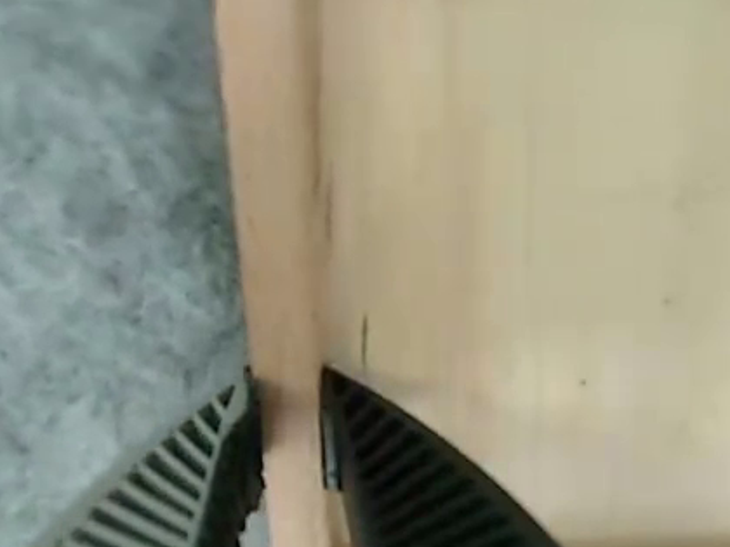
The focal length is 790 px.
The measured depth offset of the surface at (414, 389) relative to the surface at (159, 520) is 0.03 m.
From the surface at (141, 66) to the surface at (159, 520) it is 0.05 m.
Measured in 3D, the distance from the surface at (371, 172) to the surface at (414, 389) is 0.03 m.
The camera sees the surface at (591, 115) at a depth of 0.10 m.
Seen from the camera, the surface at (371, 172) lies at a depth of 0.10 m.
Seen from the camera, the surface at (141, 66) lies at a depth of 0.10 m.
